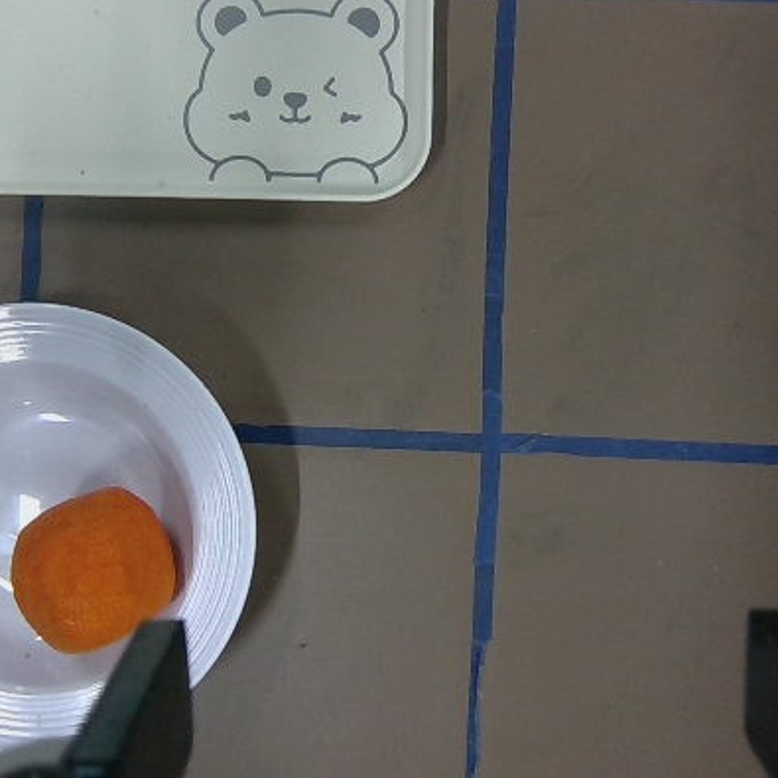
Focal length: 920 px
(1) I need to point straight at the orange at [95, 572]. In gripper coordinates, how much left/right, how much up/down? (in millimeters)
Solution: Move the gripper 148 millimeters left and 91 millimeters down.
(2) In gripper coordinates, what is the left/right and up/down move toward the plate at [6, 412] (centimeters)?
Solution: To center the plate at [6, 412] on the tool axis, the gripper moves 21.1 centimeters left and 3.1 centimeters down.
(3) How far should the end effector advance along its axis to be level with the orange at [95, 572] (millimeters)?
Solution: Still 245 millimeters.
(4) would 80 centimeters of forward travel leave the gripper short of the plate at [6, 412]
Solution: no
